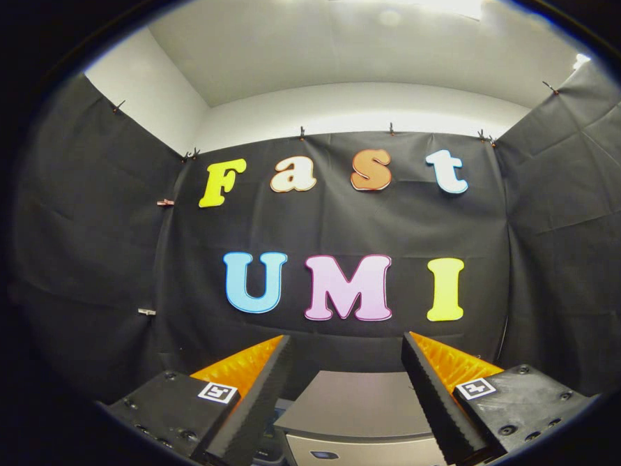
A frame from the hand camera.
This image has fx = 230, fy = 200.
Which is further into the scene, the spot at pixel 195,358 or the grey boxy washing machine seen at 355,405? The farther one is the spot at pixel 195,358.
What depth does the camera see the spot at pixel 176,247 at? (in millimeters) The camera is 1153 mm from the spot at pixel 176,247.
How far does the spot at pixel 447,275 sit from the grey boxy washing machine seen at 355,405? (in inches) I'd say 27.3 in.
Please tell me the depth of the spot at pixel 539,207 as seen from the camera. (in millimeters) Somewhere near 591 mm.
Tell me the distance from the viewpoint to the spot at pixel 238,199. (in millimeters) 1160 mm.
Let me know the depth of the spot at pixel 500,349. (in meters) The spot at pixel 500,349 sits about 0.591 m away.
